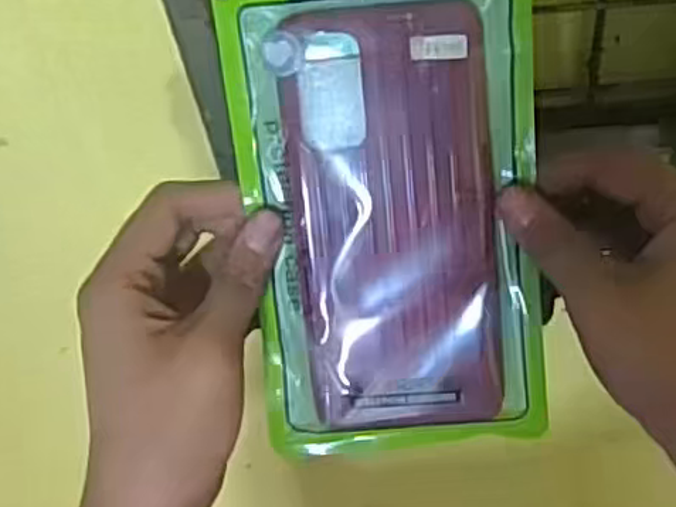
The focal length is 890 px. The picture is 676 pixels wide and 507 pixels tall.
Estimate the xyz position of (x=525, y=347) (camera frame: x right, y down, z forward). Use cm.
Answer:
(7.4, 3.7, 34.2)

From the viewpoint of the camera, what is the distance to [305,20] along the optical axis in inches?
12.71

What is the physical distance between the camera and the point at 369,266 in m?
0.342

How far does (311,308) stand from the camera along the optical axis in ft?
1.138

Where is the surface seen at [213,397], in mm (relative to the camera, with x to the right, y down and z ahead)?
(-44, 52, 319)

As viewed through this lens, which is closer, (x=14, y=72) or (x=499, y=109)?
(x=499, y=109)

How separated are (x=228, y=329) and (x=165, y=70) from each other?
19.4 cm

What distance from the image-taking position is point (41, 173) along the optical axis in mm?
520

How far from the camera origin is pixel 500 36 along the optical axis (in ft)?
1.052

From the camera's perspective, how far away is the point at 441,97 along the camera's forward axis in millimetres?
323

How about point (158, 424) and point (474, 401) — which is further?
point (474, 401)

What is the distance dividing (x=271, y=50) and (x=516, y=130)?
0.094 metres

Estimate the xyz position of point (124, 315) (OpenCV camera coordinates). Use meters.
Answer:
(-0.078, 0.023, 0.330)

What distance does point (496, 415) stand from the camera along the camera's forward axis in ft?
1.138

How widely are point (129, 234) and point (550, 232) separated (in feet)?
0.514

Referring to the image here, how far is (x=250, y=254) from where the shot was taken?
1.111 feet

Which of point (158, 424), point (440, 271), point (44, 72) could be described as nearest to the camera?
point (158, 424)

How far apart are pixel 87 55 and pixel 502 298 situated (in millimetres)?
253

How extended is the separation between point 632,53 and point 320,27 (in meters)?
0.199

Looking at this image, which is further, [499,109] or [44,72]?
[44,72]

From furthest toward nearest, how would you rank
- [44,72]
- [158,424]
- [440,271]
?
[44,72], [440,271], [158,424]

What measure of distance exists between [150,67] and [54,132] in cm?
7.3

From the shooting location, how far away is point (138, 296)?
0.331 metres
